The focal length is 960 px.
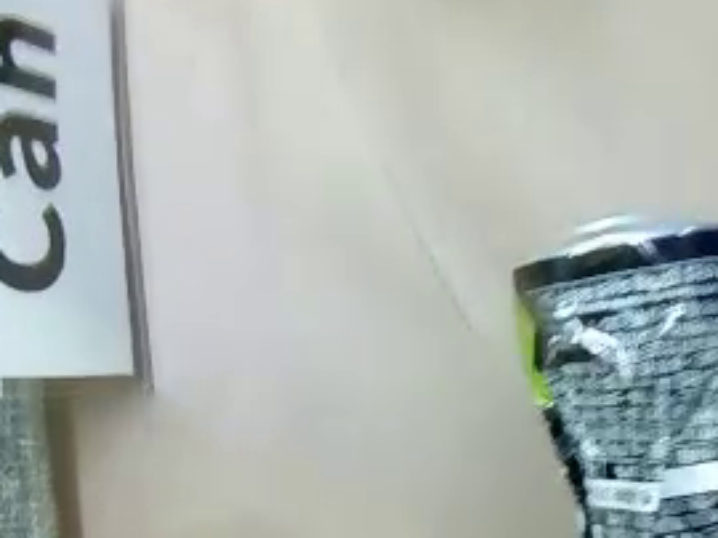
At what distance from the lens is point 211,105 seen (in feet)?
0.864

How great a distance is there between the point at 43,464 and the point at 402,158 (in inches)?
4.84

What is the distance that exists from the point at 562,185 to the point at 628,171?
0.060ft

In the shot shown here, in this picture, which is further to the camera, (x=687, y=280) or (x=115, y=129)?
(x=115, y=129)

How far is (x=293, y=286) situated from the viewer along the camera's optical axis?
0.834 ft

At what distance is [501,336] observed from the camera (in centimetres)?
24.6

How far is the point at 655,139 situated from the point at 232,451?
139 mm

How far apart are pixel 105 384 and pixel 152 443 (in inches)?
0.82

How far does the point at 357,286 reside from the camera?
0.252m

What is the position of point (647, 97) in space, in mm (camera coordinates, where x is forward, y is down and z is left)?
(249, -47, -77)

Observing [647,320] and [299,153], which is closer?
[647,320]

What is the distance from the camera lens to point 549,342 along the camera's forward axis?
0.205 meters

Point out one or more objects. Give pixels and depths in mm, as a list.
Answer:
- silver can (663,494): 194 mm

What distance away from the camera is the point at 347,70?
0.260 metres

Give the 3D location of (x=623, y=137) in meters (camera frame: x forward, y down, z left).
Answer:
(0.249, -0.036, -0.070)

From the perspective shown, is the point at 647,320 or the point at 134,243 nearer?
the point at 647,320

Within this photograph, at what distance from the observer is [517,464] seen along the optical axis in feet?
0.792

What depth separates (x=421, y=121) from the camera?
256 millimetres
